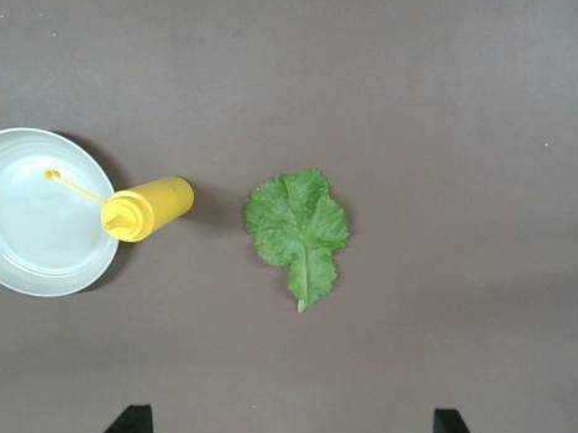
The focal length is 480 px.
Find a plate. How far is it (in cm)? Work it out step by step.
Pixel: (33, 235)
Endpoints: (26, 129), (38, 295)
Size in pixels = √((38 − 26)² + (295 − 129)²) = 166 px
Physical size ≈ 19.8 cm
Distance from the camera = focal length × physical size / size in pixels = 480 × 19.8 / 166 = 57.3 cm
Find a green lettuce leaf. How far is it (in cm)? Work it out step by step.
Pixel: (297, 225)
Endpoints: (271, 179), (331, 287)
Size in pixels = √((331 − 271)² + (287 − 179)²) = 124 px
Physical size ≈ 14.9 cm
Distance from the camera = focal length × physical size / size in pixels = 480 × 14.9 / 124 = 57.7 cm
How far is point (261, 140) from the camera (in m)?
0.553
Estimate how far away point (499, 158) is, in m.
0.554
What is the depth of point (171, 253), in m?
0.585
